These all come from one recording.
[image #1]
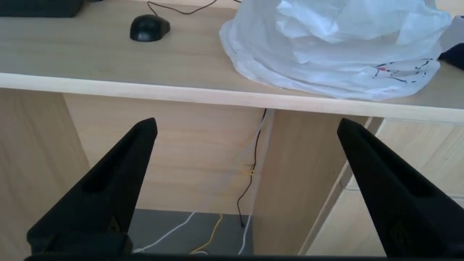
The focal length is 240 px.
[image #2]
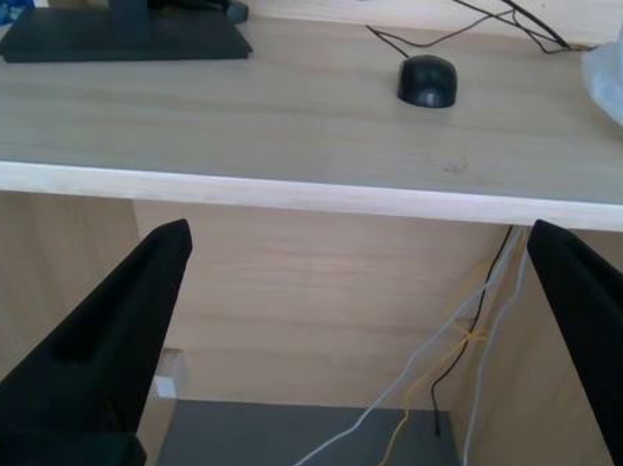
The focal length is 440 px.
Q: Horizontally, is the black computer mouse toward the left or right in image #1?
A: Left.
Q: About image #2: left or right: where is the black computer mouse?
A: Right.
